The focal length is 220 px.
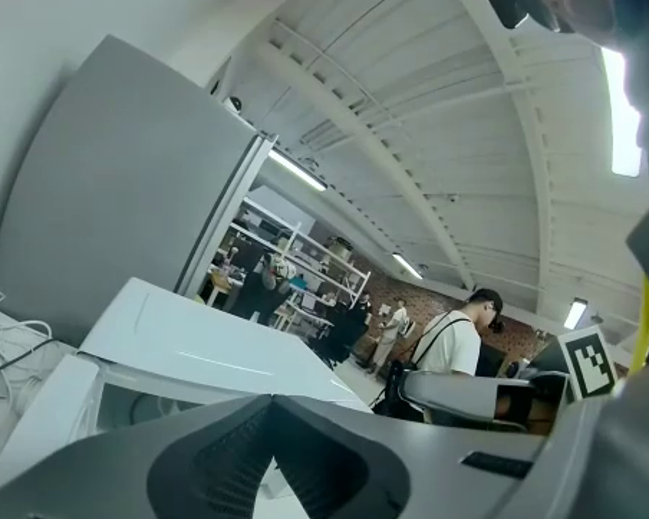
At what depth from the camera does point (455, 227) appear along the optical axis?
10.508 ft

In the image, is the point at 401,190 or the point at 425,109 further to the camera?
the point at 401,190

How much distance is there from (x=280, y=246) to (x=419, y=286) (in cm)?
348.1

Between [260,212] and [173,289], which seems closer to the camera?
[173,289]

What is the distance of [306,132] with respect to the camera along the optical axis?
110.34 inches

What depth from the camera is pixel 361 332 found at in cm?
318.1

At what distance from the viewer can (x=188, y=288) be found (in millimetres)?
511

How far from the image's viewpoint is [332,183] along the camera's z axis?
152.48 inches

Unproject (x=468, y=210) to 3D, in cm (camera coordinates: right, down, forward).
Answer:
(188.2, -65.1, 268.7)

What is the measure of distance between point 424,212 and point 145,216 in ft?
10.653

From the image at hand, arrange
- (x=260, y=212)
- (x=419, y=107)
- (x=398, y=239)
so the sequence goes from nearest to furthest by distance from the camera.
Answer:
(x=419, y=107), (x=260, y=212), (x=398, y=239)

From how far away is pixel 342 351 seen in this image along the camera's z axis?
308.5cm

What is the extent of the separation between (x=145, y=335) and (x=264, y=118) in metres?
3.417

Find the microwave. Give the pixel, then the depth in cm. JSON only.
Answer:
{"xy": [183, 340], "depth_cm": 23.7}

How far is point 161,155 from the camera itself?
0.409m

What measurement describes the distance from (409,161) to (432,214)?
1.004 meters

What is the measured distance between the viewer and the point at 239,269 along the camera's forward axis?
268.8 cm

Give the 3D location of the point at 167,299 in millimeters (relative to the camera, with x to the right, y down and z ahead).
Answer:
(-281, 69, 321)
